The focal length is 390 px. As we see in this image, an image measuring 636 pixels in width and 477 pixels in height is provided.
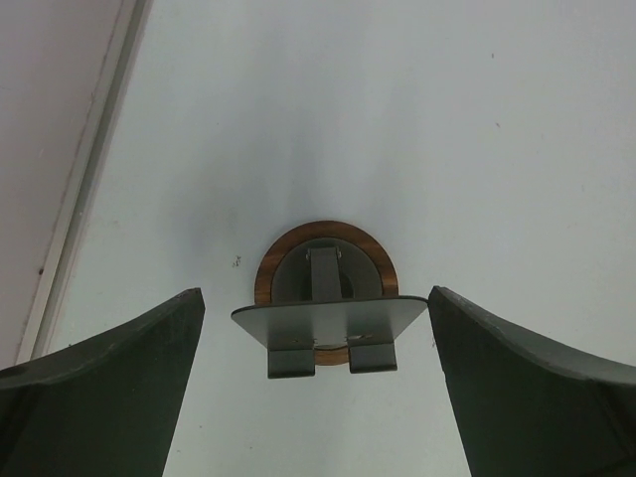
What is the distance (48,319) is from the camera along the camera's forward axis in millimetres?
261

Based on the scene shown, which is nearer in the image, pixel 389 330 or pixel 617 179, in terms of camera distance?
pixel 389 330

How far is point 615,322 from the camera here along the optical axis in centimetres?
25.7

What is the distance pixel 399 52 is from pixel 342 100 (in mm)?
53

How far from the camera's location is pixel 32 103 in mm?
251

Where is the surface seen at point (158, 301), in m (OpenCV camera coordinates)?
(-0.107, 0.039, 0.253)

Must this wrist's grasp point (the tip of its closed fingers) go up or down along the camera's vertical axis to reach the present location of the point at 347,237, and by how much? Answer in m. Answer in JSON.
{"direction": "up", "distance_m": 0.021}

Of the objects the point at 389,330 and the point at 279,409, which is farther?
the point at 279,409

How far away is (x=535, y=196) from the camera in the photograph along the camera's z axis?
0.858 ft

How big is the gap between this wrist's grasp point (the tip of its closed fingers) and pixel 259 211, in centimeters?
12.1

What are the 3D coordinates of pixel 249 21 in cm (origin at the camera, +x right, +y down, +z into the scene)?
(-4.9, -15.1, 26.5)

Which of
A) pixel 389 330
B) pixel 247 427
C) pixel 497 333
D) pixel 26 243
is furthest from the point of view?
pixel 26 243

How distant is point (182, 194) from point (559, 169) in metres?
0.26

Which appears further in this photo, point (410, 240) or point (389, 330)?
point (410, 240)

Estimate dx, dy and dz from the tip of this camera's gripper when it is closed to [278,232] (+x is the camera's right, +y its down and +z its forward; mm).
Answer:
(-26, -24, 108)

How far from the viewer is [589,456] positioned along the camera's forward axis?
0.06 metres

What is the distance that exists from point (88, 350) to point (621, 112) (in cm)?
33.6

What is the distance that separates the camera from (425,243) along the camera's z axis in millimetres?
258

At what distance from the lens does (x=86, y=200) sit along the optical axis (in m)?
0.27

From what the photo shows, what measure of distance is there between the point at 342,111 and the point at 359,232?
8.3cm

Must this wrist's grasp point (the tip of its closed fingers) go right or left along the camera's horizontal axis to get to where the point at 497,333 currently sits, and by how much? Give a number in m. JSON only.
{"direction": "right", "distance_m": 0.045}

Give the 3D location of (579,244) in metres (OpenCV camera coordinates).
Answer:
(0.175, 0.002, 0.260)

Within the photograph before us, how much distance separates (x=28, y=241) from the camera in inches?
10.80

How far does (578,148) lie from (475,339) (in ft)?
0.75

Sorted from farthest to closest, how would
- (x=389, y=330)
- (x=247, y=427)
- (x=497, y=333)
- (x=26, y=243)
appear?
(x=26, y=243) → (x=247, y=427) → (x=389, y=330) → (x=497, y=333)

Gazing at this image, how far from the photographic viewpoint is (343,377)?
252 mm

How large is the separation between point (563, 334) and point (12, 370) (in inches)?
11.37
